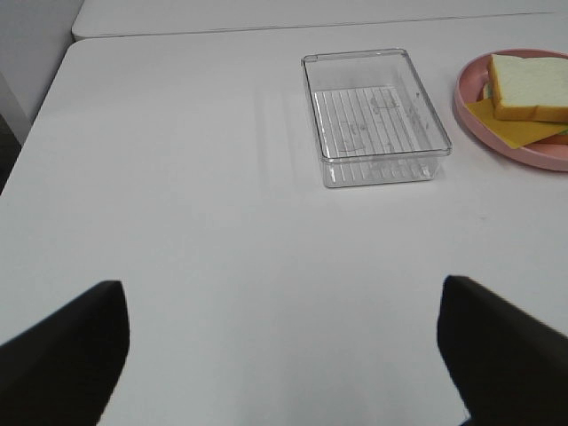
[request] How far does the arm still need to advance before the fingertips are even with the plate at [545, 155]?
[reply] 34.3 centimeters.
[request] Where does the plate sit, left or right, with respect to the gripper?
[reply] Right.
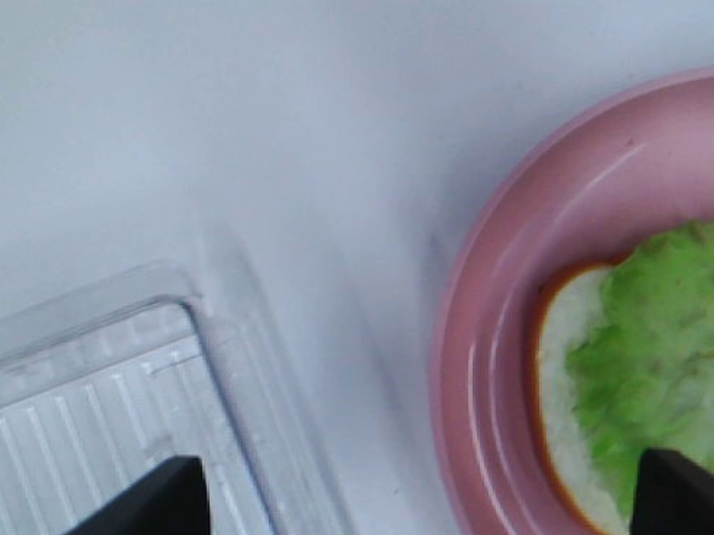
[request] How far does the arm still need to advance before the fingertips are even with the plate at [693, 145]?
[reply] 14.5 centimeters.
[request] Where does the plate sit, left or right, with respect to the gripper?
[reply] Right.
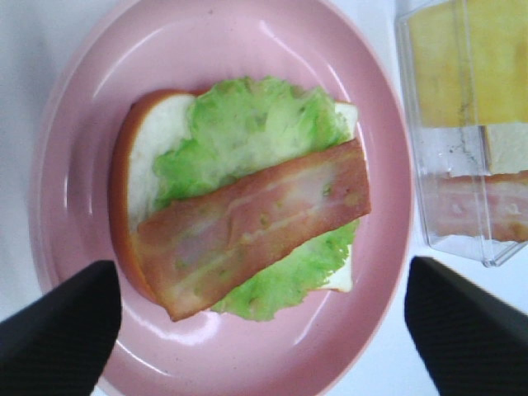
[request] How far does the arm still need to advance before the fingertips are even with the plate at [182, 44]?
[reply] 9.6 centimeters.
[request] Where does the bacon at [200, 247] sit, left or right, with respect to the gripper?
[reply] Left.
